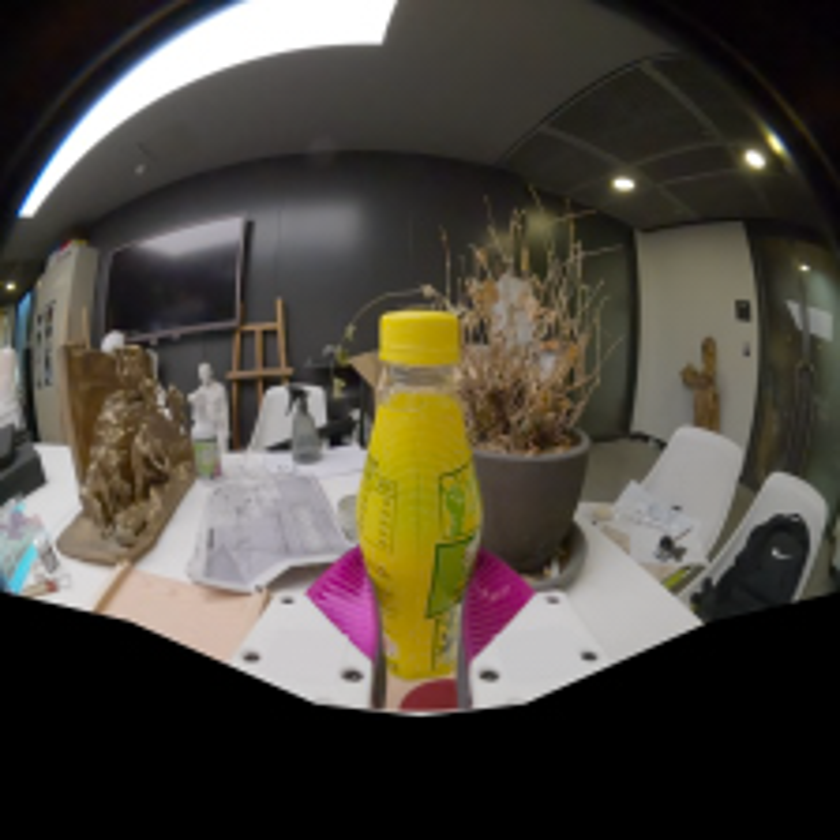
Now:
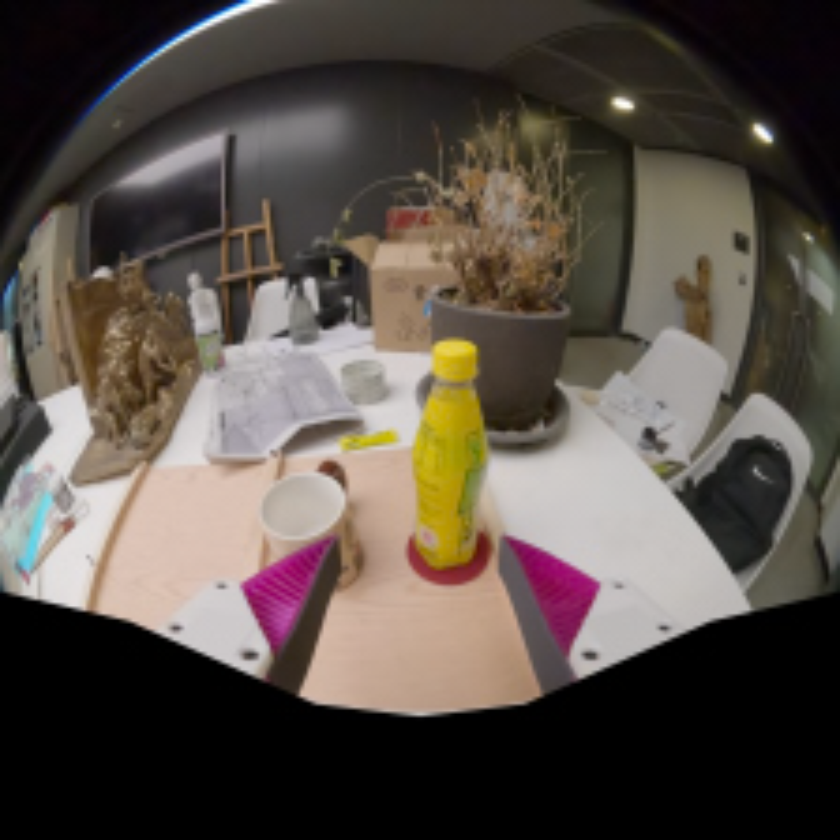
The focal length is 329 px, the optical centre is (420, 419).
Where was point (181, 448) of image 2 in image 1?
[167, 557]
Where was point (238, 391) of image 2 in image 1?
[230, 508]
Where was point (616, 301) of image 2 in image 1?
[625, 403]
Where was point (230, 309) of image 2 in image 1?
[239, 408]
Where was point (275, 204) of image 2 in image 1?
[288, 304]
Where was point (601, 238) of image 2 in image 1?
[608, 338]
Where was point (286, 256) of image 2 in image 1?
[297, 362]
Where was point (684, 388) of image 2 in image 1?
[699, 487]
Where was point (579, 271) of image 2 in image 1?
[587, 377]
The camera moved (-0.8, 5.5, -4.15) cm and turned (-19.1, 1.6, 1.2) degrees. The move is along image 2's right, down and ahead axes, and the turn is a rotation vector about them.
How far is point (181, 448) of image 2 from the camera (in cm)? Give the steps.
In image 1: (167, 557)
Lens distortion: too large to triangulate
Depth ≈ 47.9 cm
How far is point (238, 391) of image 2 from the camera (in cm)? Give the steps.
In image 1: (230, 508)
Lens distortion: too large to triangulate
Depth ≈ 62.7 cm
